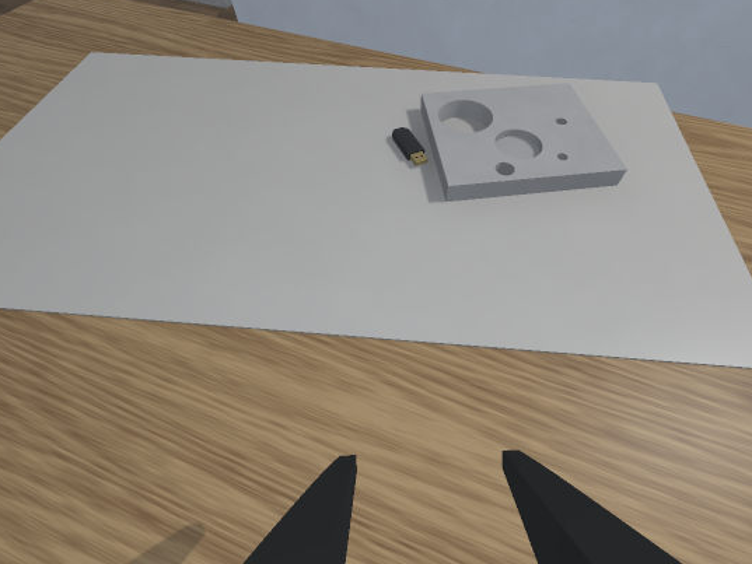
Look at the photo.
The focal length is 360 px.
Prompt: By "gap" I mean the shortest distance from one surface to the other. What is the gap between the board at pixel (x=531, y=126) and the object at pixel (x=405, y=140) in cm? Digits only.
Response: 0.8

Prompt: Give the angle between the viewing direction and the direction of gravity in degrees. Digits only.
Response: 35

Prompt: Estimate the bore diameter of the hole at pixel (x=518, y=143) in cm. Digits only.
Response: 4.2

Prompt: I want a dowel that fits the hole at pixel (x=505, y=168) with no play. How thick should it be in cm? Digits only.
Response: 1.7

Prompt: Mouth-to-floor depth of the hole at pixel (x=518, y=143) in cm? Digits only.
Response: 0.7

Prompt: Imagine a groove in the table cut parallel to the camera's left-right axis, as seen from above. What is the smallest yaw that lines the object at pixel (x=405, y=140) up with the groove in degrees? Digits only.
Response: 67

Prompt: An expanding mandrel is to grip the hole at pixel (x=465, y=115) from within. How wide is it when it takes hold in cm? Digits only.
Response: 5.3

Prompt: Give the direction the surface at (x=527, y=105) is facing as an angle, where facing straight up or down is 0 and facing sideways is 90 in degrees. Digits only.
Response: 0

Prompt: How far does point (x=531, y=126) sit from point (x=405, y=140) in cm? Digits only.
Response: 11.8

